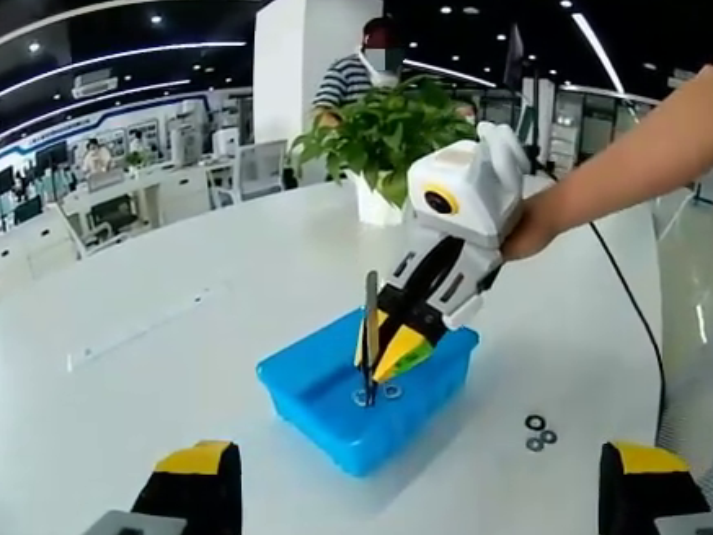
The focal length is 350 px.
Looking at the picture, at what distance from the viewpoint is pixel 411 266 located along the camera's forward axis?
0.272 meters

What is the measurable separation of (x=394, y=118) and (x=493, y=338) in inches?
18.07

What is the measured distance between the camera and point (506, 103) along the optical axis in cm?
520.7

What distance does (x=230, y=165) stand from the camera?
8.704ft

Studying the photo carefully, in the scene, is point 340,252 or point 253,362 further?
point 340,252

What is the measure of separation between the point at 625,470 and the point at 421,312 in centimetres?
18.7

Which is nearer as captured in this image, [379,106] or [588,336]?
[588,336]

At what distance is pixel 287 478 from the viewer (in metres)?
0.224

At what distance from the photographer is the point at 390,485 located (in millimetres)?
215

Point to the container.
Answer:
(363, 397)

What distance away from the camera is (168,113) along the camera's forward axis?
5.045m

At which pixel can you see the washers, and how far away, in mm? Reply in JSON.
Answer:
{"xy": [545, 436], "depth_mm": 232}

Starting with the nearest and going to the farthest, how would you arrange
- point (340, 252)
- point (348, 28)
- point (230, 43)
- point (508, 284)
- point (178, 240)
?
point (508, 284) < point (340, 252) < point (178, 240) < point (348, 28) < point (230, 43)

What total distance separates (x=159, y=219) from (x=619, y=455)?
9.738 feet

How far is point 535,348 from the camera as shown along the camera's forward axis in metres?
0.343

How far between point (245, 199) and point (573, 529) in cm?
266.2

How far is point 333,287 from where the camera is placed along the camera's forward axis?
509 millimetres

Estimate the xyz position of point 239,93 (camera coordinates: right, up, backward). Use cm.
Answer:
(-212.3, 296.5, -515.7)

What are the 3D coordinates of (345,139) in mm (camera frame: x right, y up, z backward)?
(-31, 273, -703)
